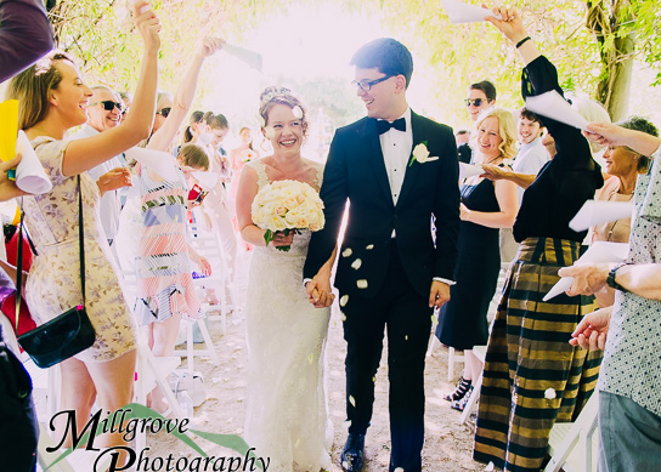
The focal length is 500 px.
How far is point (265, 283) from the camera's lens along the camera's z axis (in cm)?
294

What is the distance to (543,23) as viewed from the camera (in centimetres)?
533

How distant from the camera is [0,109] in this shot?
168 centimetres

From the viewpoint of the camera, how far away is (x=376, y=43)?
2518mm

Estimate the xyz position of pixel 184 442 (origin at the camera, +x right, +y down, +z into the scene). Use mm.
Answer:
(-949, 1345, 3252)

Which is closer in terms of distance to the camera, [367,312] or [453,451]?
[367,312]

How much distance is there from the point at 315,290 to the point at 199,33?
5.39 metres

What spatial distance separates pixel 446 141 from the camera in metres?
2.55

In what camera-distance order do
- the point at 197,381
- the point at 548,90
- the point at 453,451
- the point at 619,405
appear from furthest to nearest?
the point at 197,381 > the point at 453,451 > the point at 548,90 > the point at 619,405

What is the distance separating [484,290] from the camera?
365 cm

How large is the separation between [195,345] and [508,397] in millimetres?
3669

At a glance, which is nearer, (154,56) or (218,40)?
(154,56)

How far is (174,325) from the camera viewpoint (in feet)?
12.7

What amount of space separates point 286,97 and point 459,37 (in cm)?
426

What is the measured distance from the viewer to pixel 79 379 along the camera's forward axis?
2437 mm

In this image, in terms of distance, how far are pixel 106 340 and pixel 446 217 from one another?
5.65 feet

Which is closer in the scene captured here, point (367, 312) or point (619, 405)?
point (619, 405)

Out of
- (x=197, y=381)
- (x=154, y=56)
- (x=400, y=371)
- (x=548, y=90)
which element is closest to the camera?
(x=154, y=56)

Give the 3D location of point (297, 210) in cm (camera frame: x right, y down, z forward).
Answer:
(-17, -13, 257)

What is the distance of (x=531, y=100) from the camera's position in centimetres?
202

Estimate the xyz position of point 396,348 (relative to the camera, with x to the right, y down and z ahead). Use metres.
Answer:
(0.35, 0.60, 2.61)

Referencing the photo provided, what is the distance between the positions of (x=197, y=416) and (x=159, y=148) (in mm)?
2025

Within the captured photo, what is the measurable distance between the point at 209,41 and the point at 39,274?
1492 millimetres
